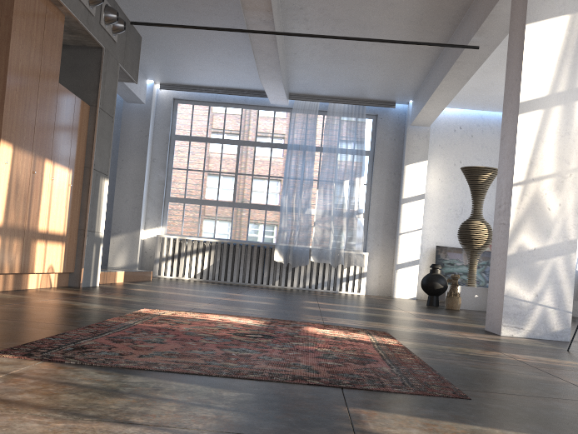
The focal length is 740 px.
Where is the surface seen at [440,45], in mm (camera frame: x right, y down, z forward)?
(1886, -2140, 9315)

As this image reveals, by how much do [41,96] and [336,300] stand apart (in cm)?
550

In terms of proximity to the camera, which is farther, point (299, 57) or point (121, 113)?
point (121, 113)

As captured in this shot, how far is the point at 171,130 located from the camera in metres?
15.5

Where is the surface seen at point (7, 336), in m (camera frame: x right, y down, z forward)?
(-1.27, 0.54, 3.32)

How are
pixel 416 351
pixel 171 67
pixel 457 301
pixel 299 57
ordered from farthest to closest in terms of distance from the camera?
pixel 171 67, pixel 299 57, pixel 457 301, pixel 416 351

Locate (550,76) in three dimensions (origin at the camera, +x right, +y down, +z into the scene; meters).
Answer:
(2.26, -1.21, 6.41)

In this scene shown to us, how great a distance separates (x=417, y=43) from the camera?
9322mm

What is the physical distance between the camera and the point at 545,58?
21.1 feet

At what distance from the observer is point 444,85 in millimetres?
11629

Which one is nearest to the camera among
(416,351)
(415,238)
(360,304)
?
(416,351)

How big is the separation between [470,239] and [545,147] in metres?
5.91

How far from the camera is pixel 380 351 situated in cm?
400

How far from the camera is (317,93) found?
15.0 meters

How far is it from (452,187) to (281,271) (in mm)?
3929

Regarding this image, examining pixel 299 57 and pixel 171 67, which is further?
pixel 171 67

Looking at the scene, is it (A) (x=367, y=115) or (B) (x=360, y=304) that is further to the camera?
(A) (x=367, y=115)

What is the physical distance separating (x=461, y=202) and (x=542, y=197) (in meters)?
9.02

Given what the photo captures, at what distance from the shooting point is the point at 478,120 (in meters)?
15.4

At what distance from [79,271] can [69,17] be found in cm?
274

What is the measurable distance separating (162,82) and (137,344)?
40.9 feet

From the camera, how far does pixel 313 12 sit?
34.0 ft

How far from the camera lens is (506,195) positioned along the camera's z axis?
6.53 metres
